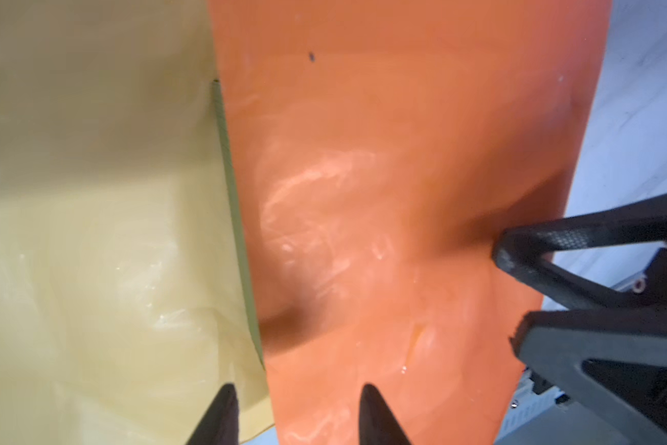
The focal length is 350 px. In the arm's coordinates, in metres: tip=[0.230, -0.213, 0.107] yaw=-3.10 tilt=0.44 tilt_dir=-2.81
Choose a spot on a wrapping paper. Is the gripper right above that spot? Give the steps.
Wrapping paper: pixel (408, 30)
Spot straight below the gripper: (285, 366)
Error right in the image ≈ 0.030 m
Error up in the image ≈ 0.090 m
Image right, in the arm's axes = (cos(yaw), sin(yaw)) = (cos(-3.10), sin(-3.10)) = (-0.999, -0.042)
Image up, in the arm's axes = (-sin(yaw), cos(yaw)) = (0.042, -0.999)
Move = error right × image right + error up × image up = 0.030 × (-0.999, -0.042) + 0.090 × (0.042, -0.999) = (-0.026, -0.091) m
Target = tip + move = (0.230, -0.213) + (-0.026, -0.091) = (0.204, -0.304) m
Distance to move = √((-0.026)² + (-0.091)²) = 0.095 m
Lined up (within 0.02 m)? 0.095 ≥ 0.02, so no
